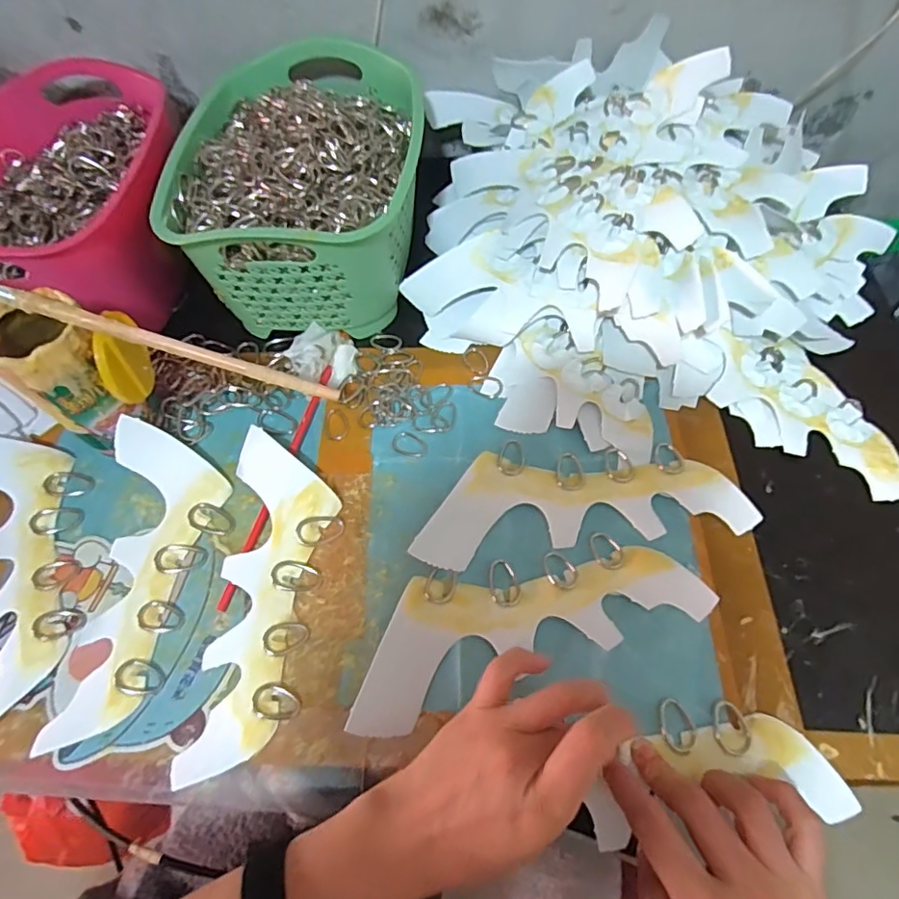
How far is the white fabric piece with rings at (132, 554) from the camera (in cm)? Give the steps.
Edges: (145, 421), (58, 751)
Physical span ≈ 23.4 cm
Span in the image = √((145 - 58)² + (751 - 421)²) = 341 px
Focal length ≈ 550 px
Distance from the camera = focal length · physical span / span in the image = 550 · 23.4 / 341 = 37.7 cm
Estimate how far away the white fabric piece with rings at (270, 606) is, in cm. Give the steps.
Edges: (260, 428), (179, 789)
Physical span ≈ 25.4 cm
Span in the image = √((260 - 179)² + (789 - 428)²) = 370 px
Distance from the camera = focal length · physical span / span in the image = 550 · 25.4 / 370 = 37.8 cm
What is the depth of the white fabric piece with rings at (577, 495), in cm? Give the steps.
Edges: (409, 549), (753, 504)
Physical span ≈ 25.1 cm
Span in the image = √((753 - 409)² + (549 - 504)²) = 347 px
Distance from the camera = focal length · physical span / span in the image = 550 · 25.1 / 347 = 39.8 cm
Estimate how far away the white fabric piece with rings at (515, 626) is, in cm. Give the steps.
Edges: (345, 732), (713, 590)
Physical span ≈ 25.3 cm
Span in the image = √((713 - 345)² + (732 - 590)²) = 394 px
Distance from the camera = focal length · physical span / span in the image = 550 · 25.3 / 394 = 35.3 cm
